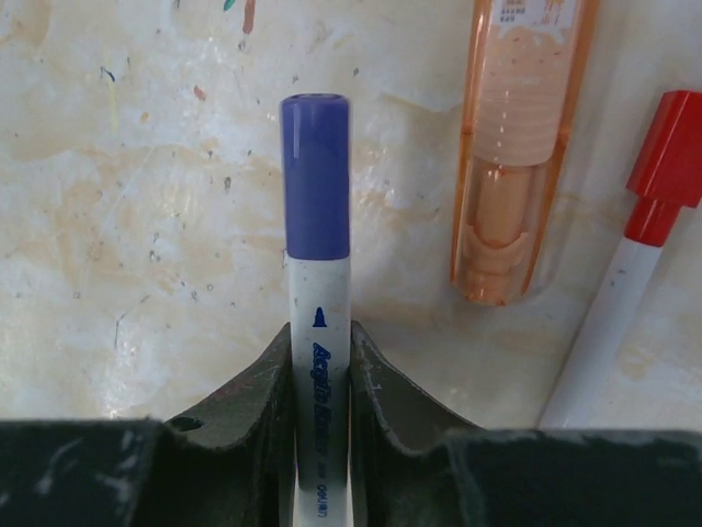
point-to-point distance the purple-capped pen at [316, 221]–the orange highlighter at [514, 166]	5 cm
further back: the point at [650, 328] or the point at [137, 118]	The point at [137, 118]
the point at [529, 26] distance from lens	10 cm
depth to the purple-capped pen at [316, 221]	9 cm
more distant of the point at [491, 22] / the point at [565, 293]	The point at [565, 293]
Euclidean the point at [650, 328]–the point at [529, 26]	8 cm
point-to-point distance the point at [360, 381]–the point at [341, 441]	2 cm
the orange highlighter at [514, 166] camera range	11 cm
